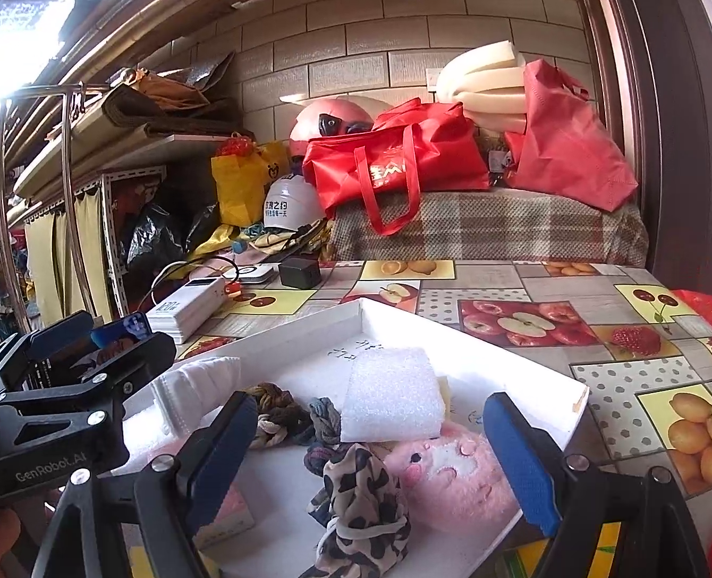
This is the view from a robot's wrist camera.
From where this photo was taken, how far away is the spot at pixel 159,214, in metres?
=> I'd estimate 0.899 m.
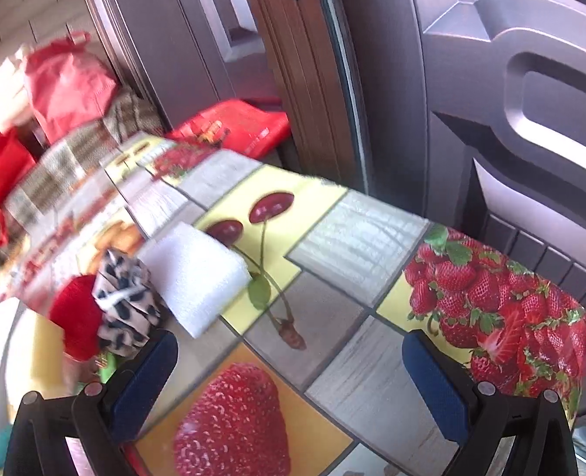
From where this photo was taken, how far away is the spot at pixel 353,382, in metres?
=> I'd estimate 0.110 m.
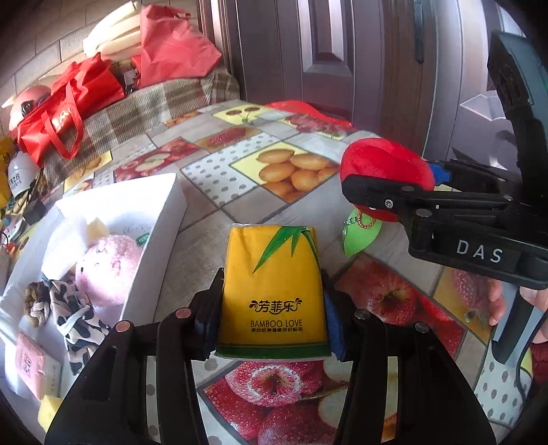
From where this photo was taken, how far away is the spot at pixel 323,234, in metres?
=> I'd estimate 0.179 m.
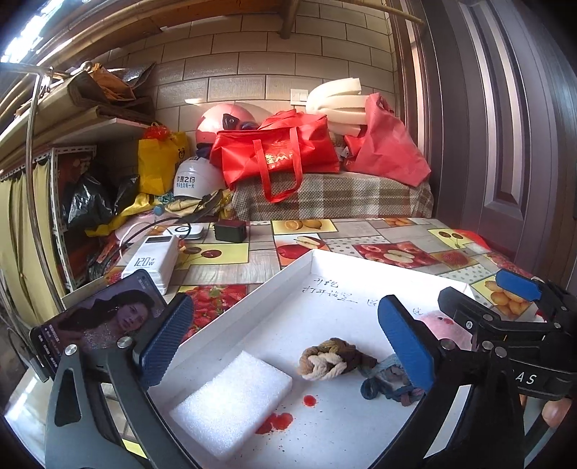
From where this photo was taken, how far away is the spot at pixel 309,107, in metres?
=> I'd estimate 0.711 m.
